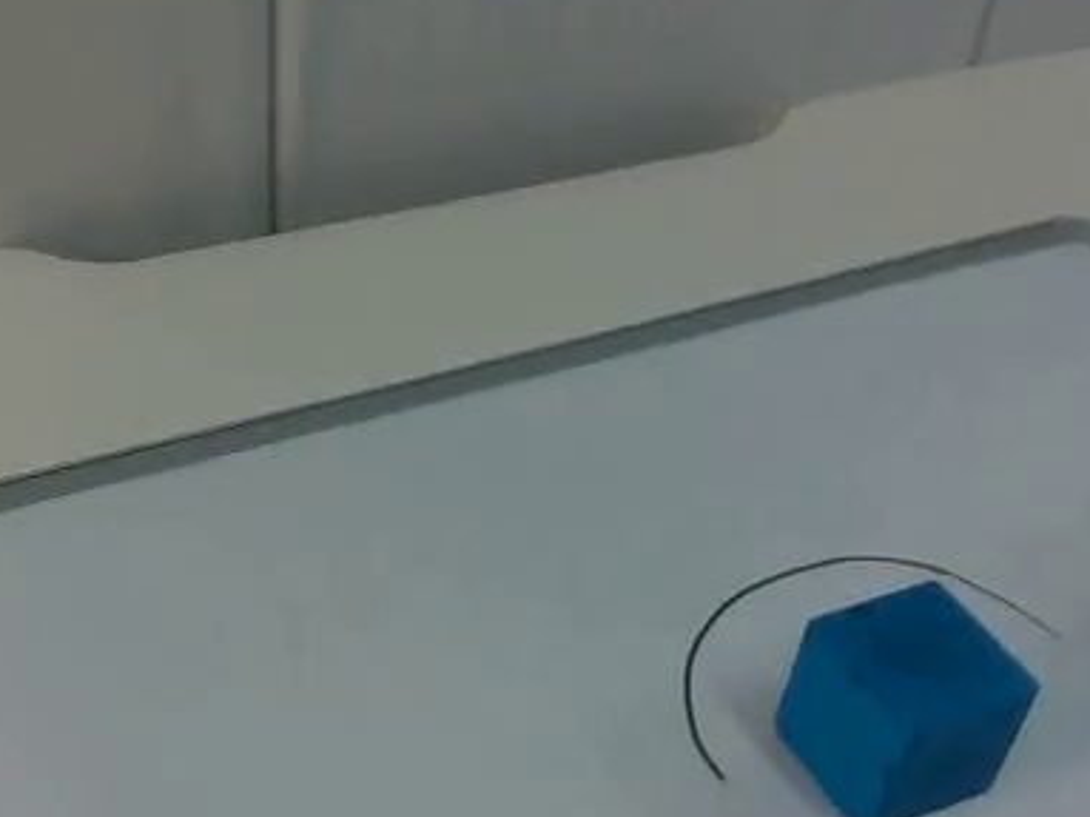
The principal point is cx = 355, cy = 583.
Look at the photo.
Question: Where would the circle be in the camera's coordinate system (x right, y up, z backward)? Give x, y, z in centimeters.
Answer: 22.0, -7.0, -54.4

